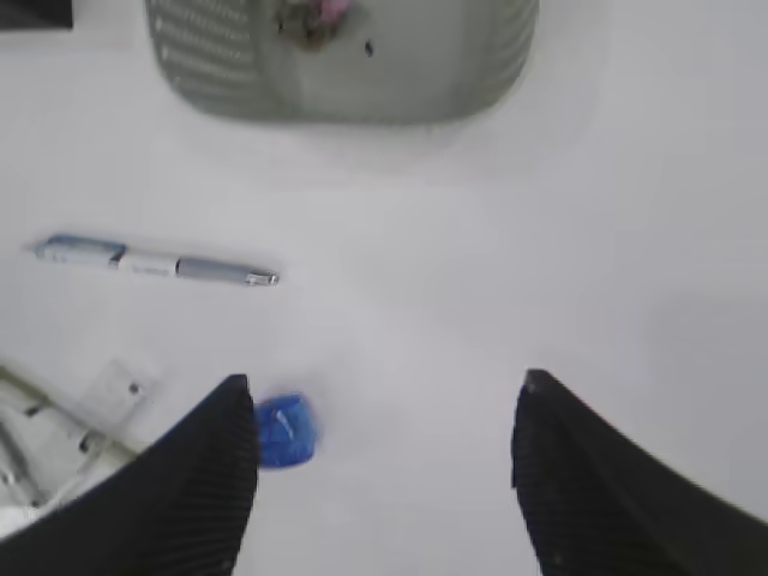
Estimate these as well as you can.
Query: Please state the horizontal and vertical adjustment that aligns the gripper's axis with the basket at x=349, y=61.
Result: left by 0.5 in, up by 1.6 in
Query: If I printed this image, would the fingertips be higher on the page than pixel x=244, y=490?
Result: yes
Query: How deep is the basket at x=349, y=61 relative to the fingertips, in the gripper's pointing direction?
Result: about 9.2 in
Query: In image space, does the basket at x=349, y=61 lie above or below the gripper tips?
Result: above
